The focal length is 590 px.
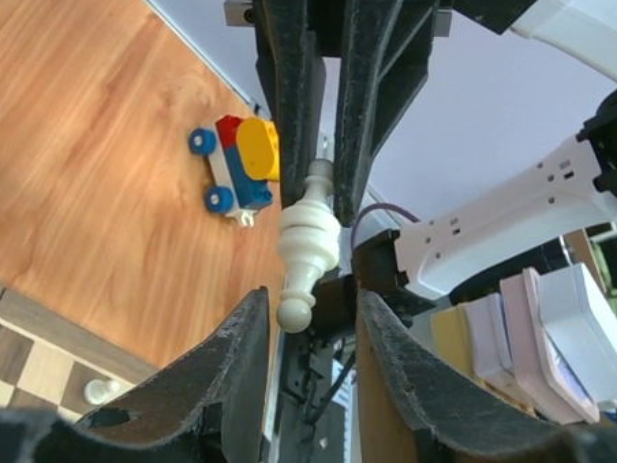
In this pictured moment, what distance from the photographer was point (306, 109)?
0.152 meters

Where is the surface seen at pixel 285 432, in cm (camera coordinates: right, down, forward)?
(-2.1, 18.9, 55.6)

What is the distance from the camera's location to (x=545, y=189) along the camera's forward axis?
0.470m

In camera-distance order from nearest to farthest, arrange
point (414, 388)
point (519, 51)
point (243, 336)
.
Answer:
point (414, 388) < point (243, 336) < point (519, 51)

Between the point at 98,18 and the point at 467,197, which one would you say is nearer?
the point at 98,18

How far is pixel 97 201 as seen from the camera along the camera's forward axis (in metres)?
0.480

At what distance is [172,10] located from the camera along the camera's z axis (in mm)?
737

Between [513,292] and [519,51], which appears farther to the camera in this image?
[513,292]

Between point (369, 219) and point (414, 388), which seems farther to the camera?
point (369, 219)

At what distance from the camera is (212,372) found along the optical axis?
0.091 metres

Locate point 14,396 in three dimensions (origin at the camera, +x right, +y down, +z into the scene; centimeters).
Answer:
(-17.0, 9.5, 34.2)

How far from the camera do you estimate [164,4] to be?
0.732 metres

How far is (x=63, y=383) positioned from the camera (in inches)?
14.51

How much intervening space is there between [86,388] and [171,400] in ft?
1.096

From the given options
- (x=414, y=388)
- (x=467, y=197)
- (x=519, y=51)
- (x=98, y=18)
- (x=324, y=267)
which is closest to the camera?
(x=414, y=388)

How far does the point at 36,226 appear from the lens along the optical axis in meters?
0.426

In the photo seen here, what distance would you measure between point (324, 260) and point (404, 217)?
0.840 metres

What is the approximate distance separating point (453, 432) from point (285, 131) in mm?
101

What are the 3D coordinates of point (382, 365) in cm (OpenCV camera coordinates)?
(1.2, 2.1, 9.4)

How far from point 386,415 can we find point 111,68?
1.770ft

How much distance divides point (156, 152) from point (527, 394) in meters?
0.613

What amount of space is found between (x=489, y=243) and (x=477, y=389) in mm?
439

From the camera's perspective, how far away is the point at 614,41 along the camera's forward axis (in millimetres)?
317
